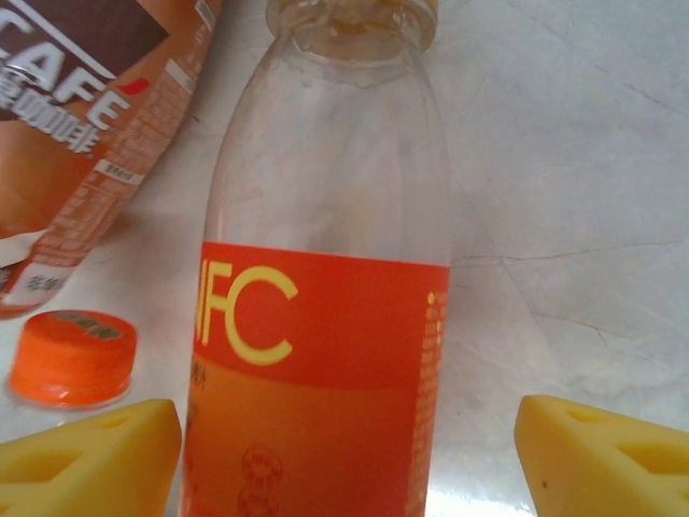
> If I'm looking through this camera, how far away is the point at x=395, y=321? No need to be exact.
8 cm.
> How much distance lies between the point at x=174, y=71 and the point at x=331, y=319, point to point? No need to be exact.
8 cm.
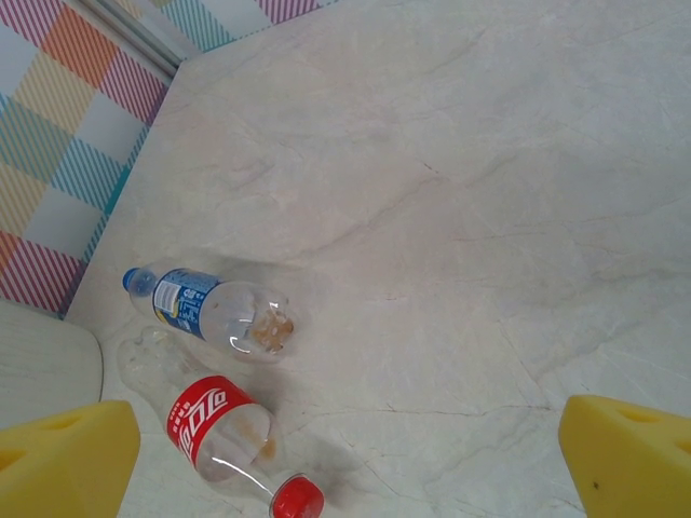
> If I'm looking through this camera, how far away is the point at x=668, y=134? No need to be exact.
26 cm.
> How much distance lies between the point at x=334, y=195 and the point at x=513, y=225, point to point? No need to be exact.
17 cm.
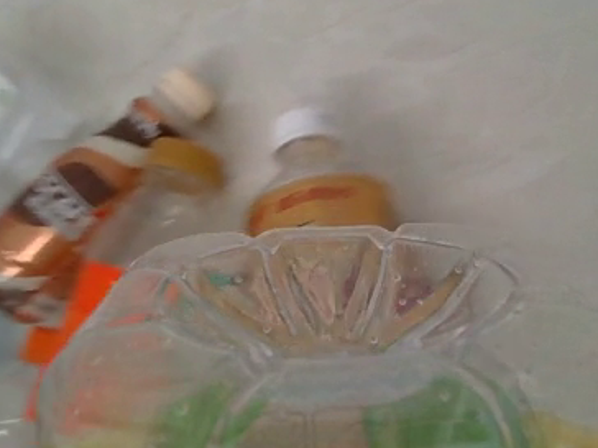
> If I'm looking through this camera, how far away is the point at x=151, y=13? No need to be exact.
44 cm.
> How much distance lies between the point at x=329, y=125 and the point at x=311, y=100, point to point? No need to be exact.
6 cm.
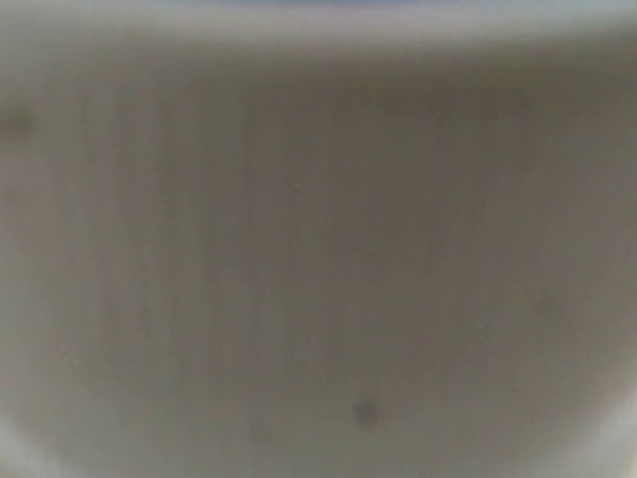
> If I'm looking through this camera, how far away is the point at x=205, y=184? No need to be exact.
8 cm.
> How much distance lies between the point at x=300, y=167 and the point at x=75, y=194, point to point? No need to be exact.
3 cm.
